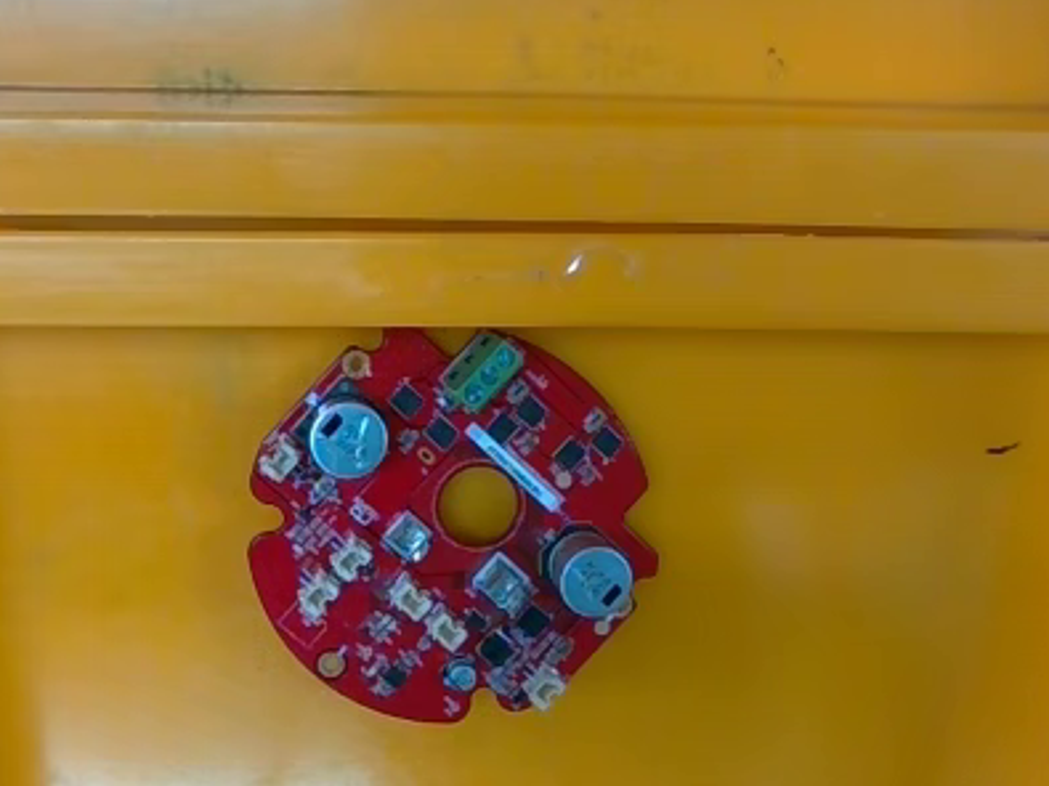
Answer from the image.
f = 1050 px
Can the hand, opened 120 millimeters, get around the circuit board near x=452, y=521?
yes
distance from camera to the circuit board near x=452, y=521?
244 millimeters
